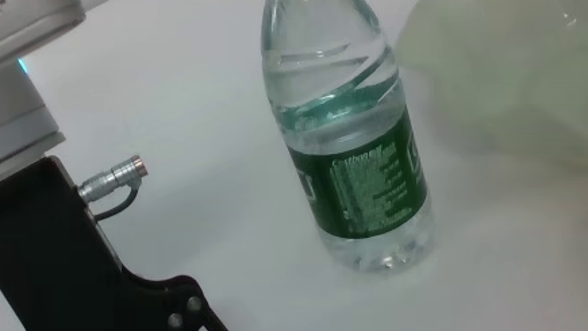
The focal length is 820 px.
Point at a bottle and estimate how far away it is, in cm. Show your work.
Location: (331, 77)
Endpoints: (273, 112), (396, 68)
Apparent size = sqrt((396 - 273)^2 + (112 - 68)^2) = 131 px
Real size ≈ 5.8 cm
Depth = focal length * real size / apparent size = 820 * 5.8 / 131 = 36.3 cm
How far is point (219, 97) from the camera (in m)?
0.607
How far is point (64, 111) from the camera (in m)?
0.676
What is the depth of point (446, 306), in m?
0.388
